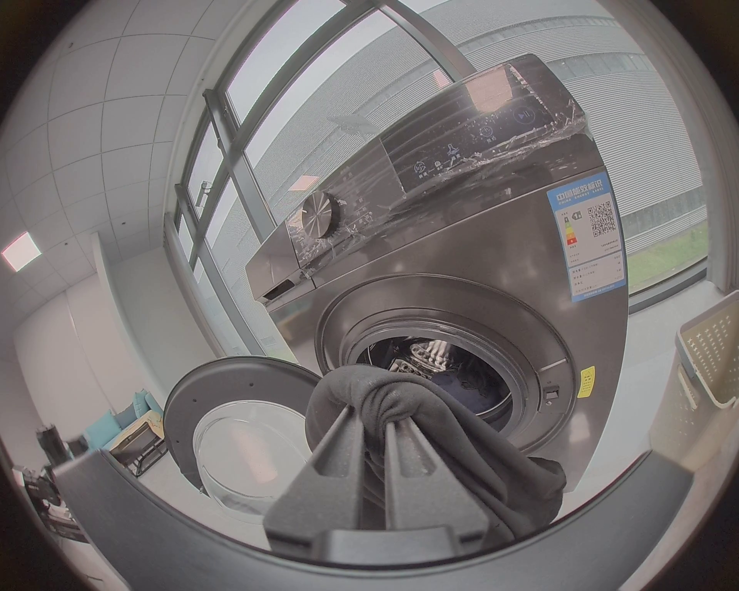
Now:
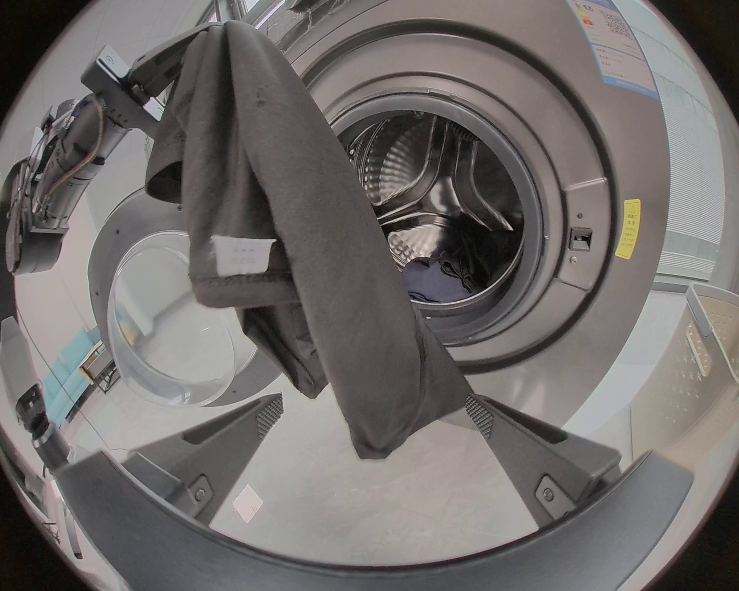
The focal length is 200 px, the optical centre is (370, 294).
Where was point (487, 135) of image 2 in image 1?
[480, 352]
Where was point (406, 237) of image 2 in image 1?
[426, 349]
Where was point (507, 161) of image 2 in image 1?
[495, 365]
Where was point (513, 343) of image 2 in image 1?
[519, 447]
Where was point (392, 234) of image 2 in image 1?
[413, 347]
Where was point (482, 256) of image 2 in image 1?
[491, 370]
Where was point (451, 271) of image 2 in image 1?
[468, 386]
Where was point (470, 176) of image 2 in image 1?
hidden
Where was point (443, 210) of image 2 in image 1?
hidden
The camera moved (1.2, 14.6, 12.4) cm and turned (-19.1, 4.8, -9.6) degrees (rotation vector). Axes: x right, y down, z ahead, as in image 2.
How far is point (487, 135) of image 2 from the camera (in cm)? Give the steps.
Match in image 1: (480, 352)
Lens distortion: too large to triangulate
Depth by eye: about 12.2 cm
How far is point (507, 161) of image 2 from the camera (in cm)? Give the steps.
Match in image 1: (495, 365)
Lens distortion: too large to triangulate
Depth by eye: about 12.7 cm
